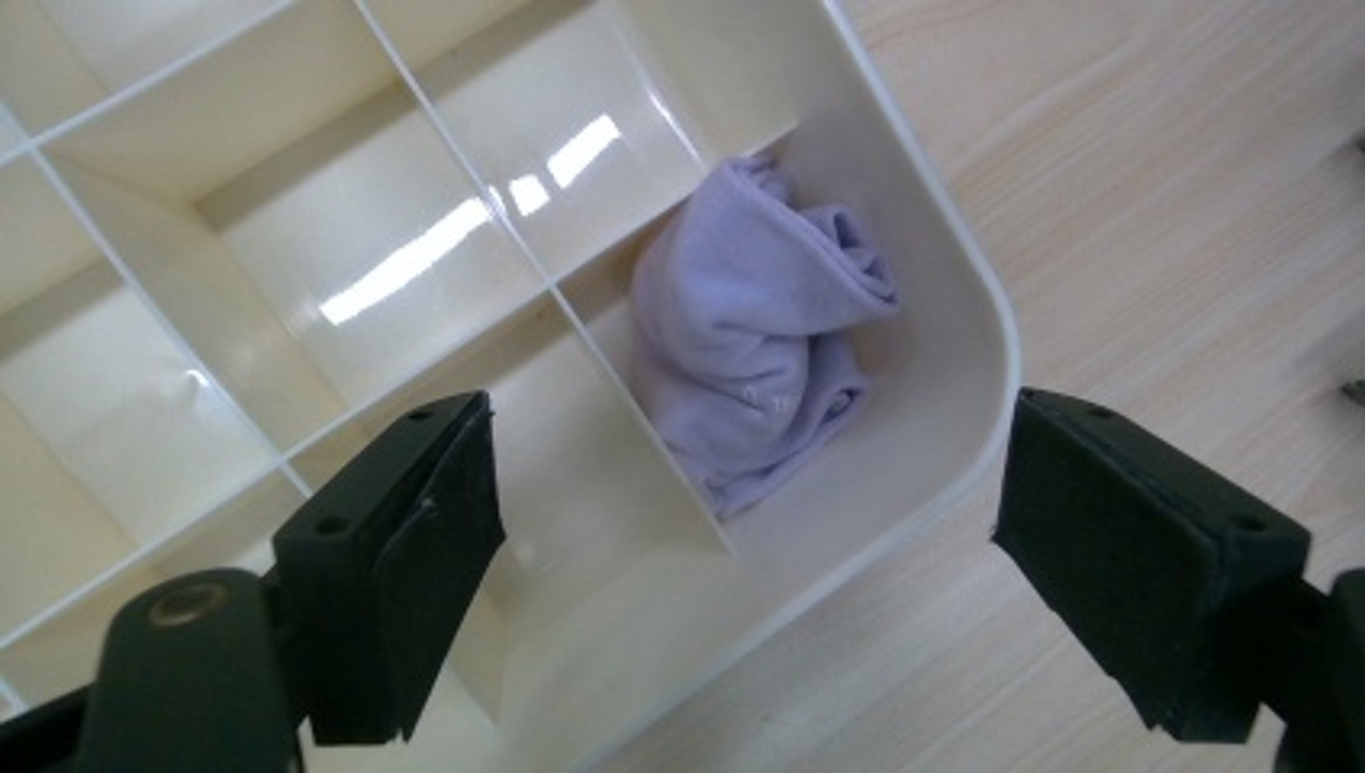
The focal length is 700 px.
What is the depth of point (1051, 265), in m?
0.202
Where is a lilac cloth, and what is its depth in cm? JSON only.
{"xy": [761, 275], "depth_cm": 13.2}
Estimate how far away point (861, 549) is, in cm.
11.3
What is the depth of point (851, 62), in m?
0.109
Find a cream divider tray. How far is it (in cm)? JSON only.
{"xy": [339, 194], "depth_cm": 16.4}
